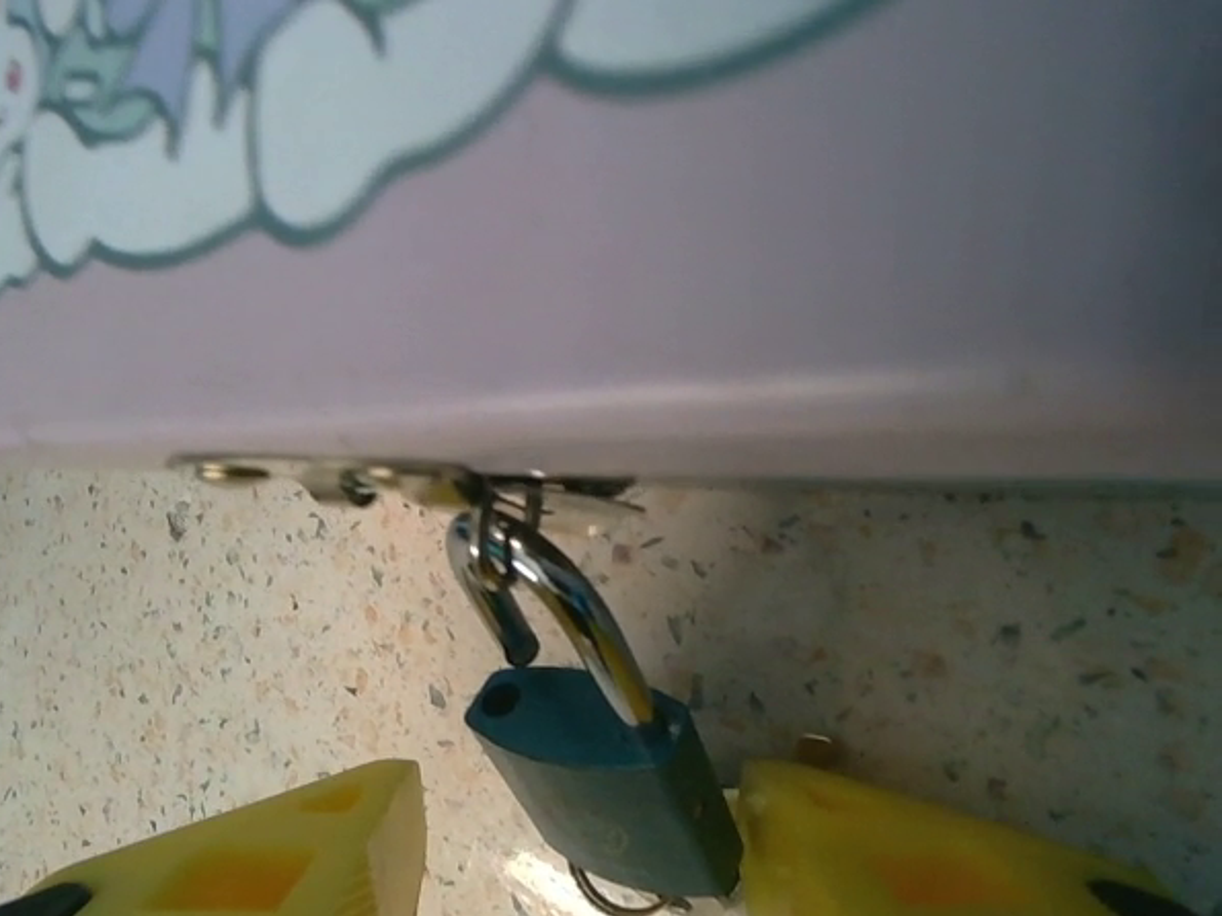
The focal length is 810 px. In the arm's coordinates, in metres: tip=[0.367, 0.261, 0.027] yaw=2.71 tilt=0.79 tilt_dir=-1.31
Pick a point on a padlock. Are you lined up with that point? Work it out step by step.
Padlock: pixel (598, 754)
Going straight down, the gripper lands at: (579, 799)
Error right in the picture ≈ 0.013 m
Error up in the picture ≈ 0.009 m
Picture right, in the arm's axes = (cos(yaw), sin(yaw)) = (cos(2.71), sin(2.71)) = (-0.908, 0.418)
Picture up, in the arm's axes = (-sin(yaw), cos(yaw)) = (-0.418, -0.908)
Move = error right * picture right + error up * picture up = 0.013 * (-0.908, 0.418) + 0.009 * (-0.418, -0.908) = (-0.016, -0.003) m
New position = tip + move = (0.367, 0.261) + (-0.016, -0.003) = (0.351, 0.258) m
Length of the move = sqrt((-0.016)^2 + (-0.003)^2) = 0.016 m
Lined up (within 0.02 m)? 0.016 < 0.02, so yes
